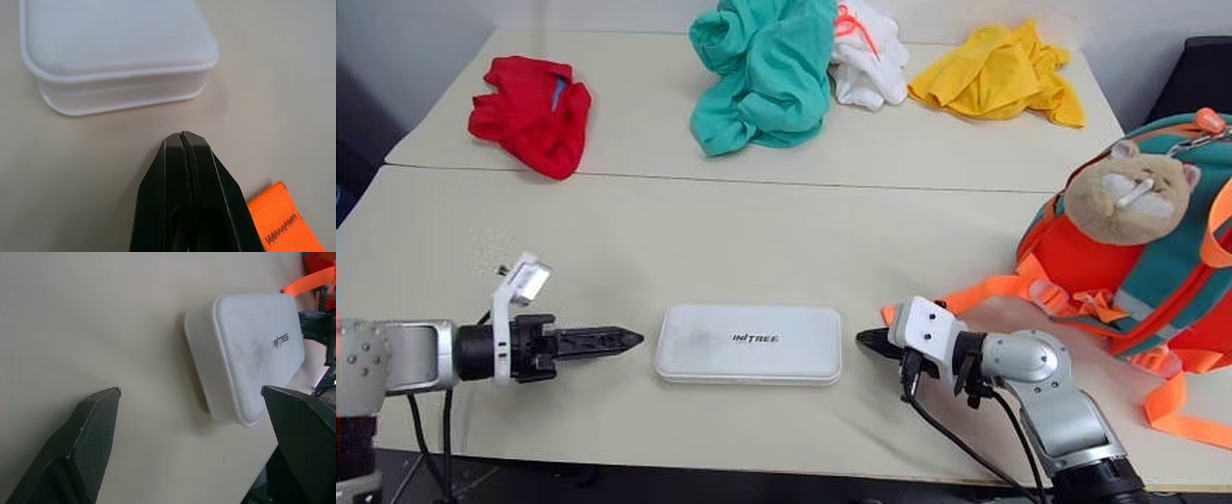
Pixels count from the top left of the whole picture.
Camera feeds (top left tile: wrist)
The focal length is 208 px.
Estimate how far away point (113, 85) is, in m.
0.084
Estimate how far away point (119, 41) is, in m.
0.084
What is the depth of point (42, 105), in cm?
9.9
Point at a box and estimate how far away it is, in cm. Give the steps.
Position in the image: (115, 52)
Edges: (22, 58), (218, 58)
Size in the image = 218 - 22 = 196 px
True size ≈ 8.1 cm
Depth = focal length · true size / size in the image = 208 · 8.1 / 196 = 8.6 cm
